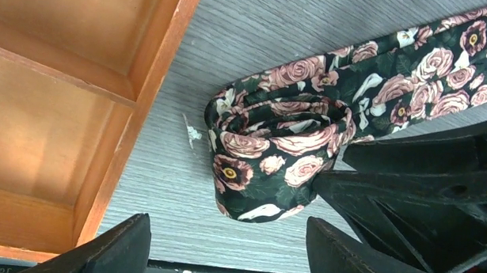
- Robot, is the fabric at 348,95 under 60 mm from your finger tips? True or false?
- false
